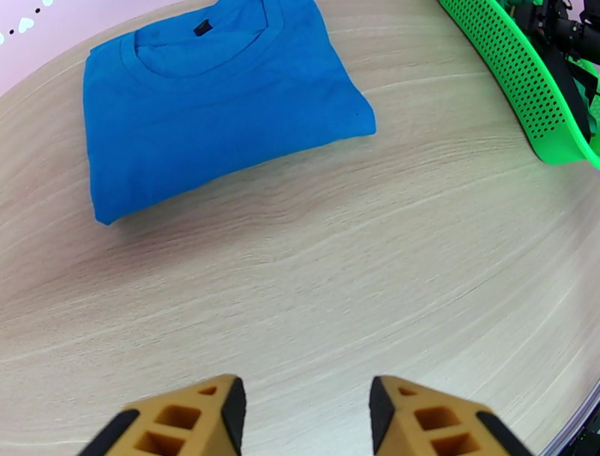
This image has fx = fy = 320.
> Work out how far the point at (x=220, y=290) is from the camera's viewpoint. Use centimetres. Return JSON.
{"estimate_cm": 22.2}
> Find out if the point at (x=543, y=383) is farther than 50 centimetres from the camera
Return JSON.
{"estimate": false}
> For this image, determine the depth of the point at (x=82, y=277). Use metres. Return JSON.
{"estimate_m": 0.206}
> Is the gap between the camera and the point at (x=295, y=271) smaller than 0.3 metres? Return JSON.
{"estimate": true}
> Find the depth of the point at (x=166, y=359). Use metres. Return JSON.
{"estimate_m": 0.205}
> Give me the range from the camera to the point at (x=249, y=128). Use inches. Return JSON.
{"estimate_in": 9.0}
